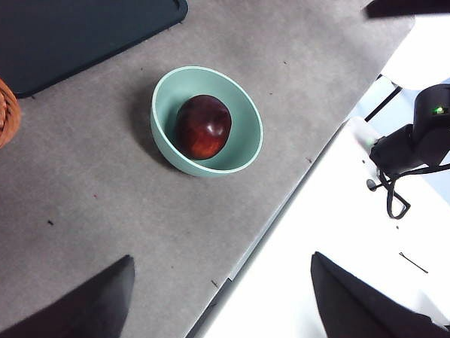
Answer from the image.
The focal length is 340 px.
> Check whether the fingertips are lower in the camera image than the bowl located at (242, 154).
yes
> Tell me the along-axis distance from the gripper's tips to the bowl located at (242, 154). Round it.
10 inches
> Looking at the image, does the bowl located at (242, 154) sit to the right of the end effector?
yes
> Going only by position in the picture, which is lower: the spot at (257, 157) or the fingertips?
the fingertips
